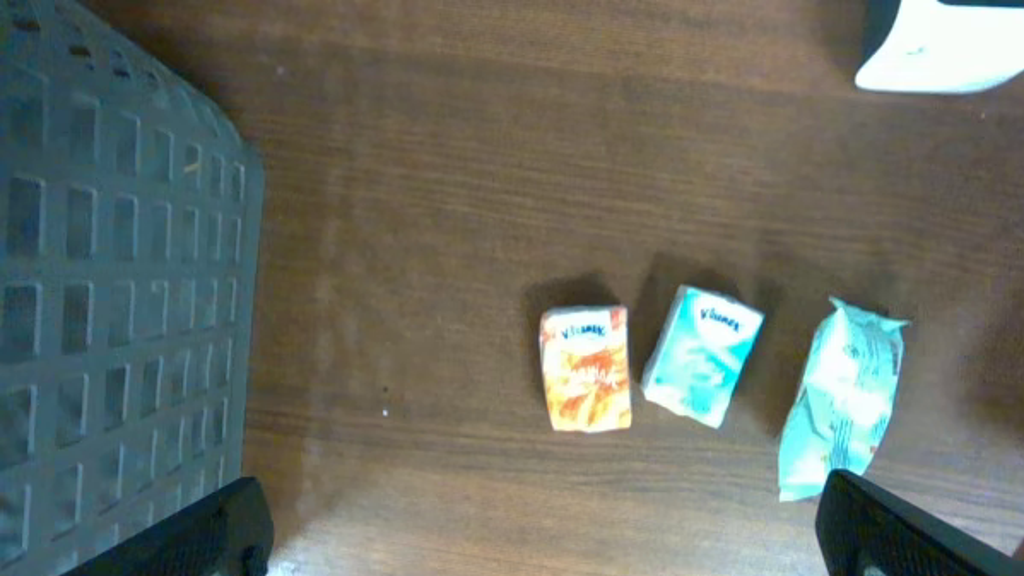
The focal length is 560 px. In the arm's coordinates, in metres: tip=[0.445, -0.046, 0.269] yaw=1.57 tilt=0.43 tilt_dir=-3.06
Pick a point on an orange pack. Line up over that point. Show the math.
Orange pack: pixel (583, 332)
Where the gripper would land: (563, 354)
Offset right in the image ~ 0.013 m
Offset up in the image ~ 0.014 m
Image right, in the arm's axes = (cos(yaw), sin(yaw)) = (cos(1.57), sin(1.57)) = (0.001, 1.000)
Image up, in the arm's axes = (-sin(yaw), cos(yaw)) = (-1.000, 0.001)
Move = offset right * image right + offset up * image up = 0.013 * (0.001, 1.000) + 0.014 * (-1.000, 0.001) = (-0.014, 0.013) m
New position = tip + move = (0.445, -0.046) + (-0.014, 0.013) = (0.431, -0.033) m
Distance to move = sqrt((-0.014)**2 + 0.013**2) = 0.019 m
Lined up before the move (within 0.02 m)? 0.019 < 0.02, so yes
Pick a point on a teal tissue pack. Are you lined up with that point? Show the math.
Teal tissue pack: pixel (712, 325)
Where the gripper would land: (563, 354)
Offset right in the image ~ 0.091 m
Offset up in the image ~ 0.019 m
Image right, in the arm's axes = (cos(yaw), sin(yaw)) = (cos(1.57), sin(1.57)) = (0.001, 1.000)
Image up, in the arm's axes = (-sin(yaw), cos(yaw)) = (-1.000, 0.001)
Move = offset right * image right + offset up * image up = 0.091 * (0.001, 1.000) + 0.019 * (-1.000, 0.001) = (-0.019, 0.091) m
New position = tip + move = (0.445, -0.046) + (-0.019, 0.091) = (0.426, 0.045) m
Distance to move = sqrt((-0.019)**2 + 0.091**2) = 0.093 m
Lined up (within 0.02 m)? 0.093 >= 0.02, so no
